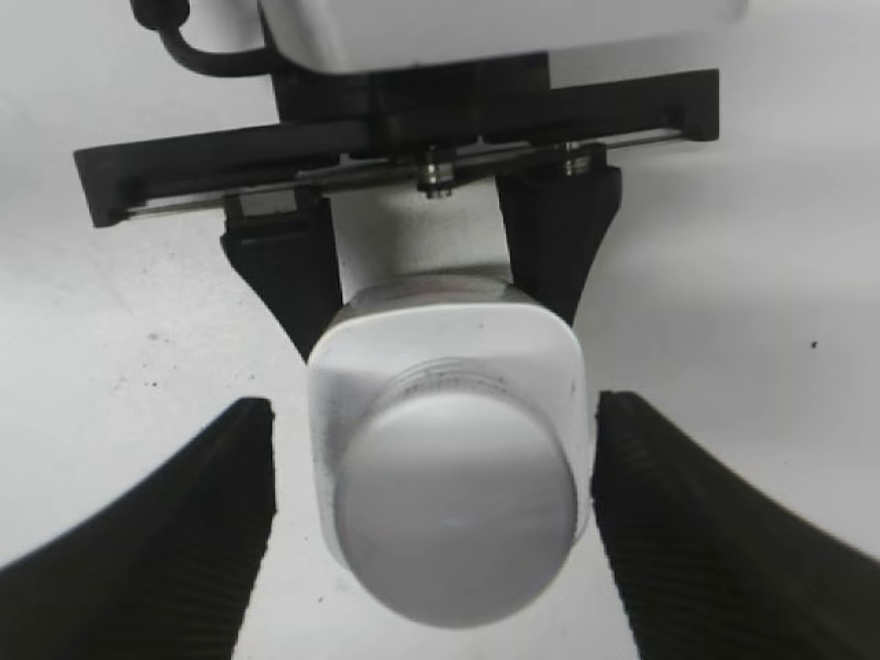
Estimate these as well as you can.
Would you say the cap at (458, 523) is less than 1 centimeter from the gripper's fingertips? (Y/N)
N
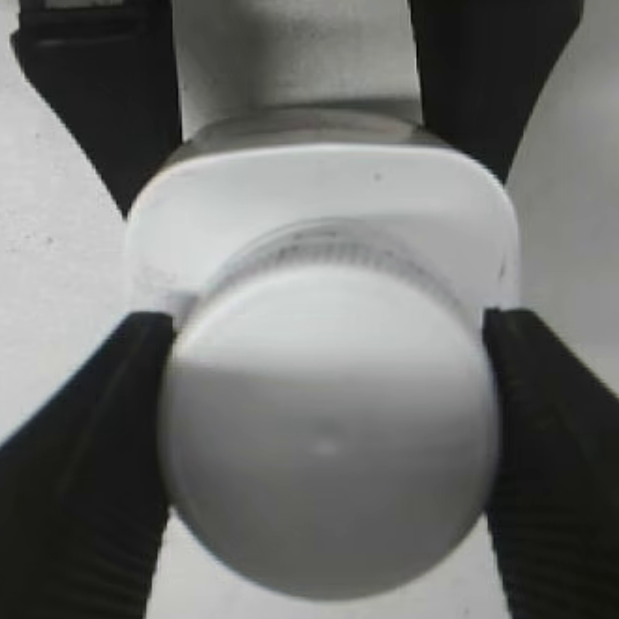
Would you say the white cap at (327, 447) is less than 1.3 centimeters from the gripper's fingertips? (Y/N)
N
